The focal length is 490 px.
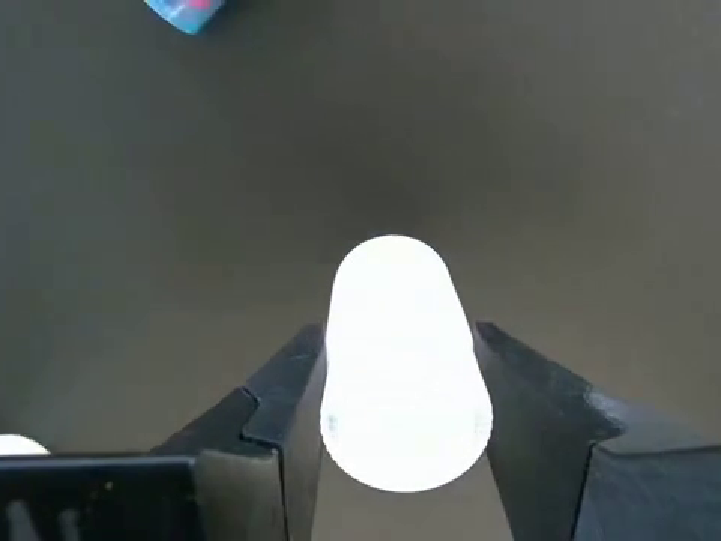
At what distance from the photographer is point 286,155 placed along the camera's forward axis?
146mm

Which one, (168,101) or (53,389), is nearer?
(168,101)

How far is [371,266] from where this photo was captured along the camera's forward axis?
0.402 ft

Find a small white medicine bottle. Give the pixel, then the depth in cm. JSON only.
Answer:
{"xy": [397, 361], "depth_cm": 9.0}

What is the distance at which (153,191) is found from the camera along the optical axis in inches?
6.01

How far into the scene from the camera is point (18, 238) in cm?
16.2

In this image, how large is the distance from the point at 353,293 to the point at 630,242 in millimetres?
90

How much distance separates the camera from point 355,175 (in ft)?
0.479

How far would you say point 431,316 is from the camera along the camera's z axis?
102mm

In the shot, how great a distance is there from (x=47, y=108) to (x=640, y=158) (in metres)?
0.176

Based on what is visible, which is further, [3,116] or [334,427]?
[3,116]

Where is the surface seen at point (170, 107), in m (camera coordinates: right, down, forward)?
(-0.056, -0.048, 0.144)

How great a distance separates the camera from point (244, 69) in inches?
5.44

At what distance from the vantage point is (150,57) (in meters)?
0.139

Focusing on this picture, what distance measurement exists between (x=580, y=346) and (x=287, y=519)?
12.4 cm

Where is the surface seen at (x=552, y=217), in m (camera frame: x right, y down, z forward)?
(0.058, -0.016, 0.146)

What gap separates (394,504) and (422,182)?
4.89 inches
